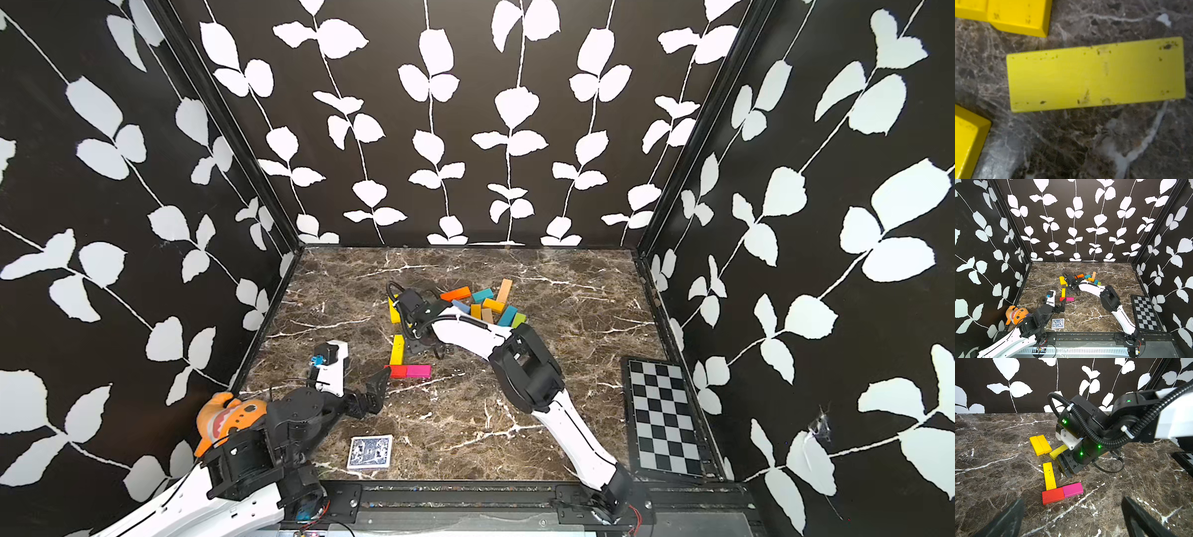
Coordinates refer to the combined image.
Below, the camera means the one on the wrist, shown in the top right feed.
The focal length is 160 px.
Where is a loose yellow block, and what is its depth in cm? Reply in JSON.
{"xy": [1096, 74], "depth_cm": 8.1}
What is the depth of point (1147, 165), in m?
0.096
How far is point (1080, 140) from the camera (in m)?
0.097
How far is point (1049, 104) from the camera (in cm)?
8.3
